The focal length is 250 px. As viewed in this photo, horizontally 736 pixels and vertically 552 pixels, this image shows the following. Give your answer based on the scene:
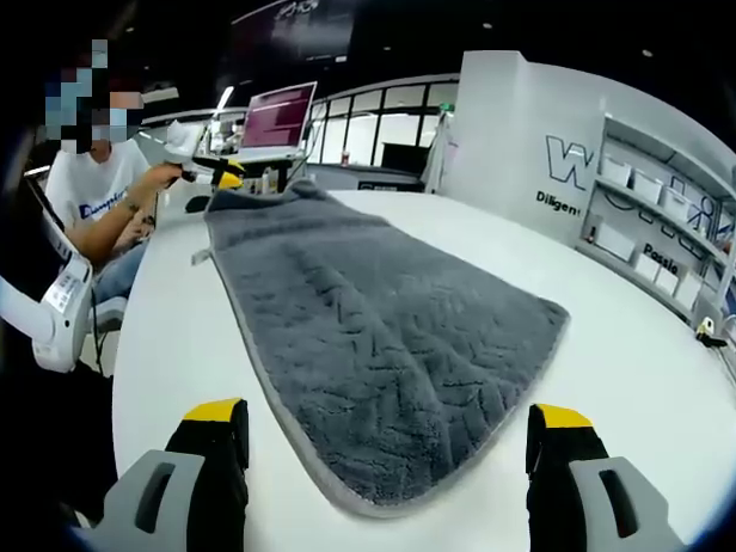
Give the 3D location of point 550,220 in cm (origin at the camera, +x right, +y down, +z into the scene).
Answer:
(180.6, -59.1, 201.3)

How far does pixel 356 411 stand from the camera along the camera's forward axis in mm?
128

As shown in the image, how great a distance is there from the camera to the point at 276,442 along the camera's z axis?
0.109 m

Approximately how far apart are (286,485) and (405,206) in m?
0.775

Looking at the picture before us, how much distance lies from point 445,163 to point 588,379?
108.64 inches

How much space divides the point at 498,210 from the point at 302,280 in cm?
265.9

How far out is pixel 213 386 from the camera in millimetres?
132

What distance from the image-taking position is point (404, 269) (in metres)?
0.309

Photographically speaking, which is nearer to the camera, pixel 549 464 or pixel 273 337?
pixel 549 464

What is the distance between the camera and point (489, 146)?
2.234 m

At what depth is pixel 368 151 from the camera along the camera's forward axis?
4.314 metres

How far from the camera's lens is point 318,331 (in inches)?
7.43

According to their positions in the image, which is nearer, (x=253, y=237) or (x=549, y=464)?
(x=549, y=464)

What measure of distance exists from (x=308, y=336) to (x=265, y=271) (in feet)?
0.396

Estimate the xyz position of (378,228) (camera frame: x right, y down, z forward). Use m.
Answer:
(0.018, -0.086, 0.457)

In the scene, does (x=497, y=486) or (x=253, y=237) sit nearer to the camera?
(x=497, y=486)

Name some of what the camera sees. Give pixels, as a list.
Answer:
- white desk (607, 339)
- seated person (99, 196)

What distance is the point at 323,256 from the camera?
31.5 centimetres
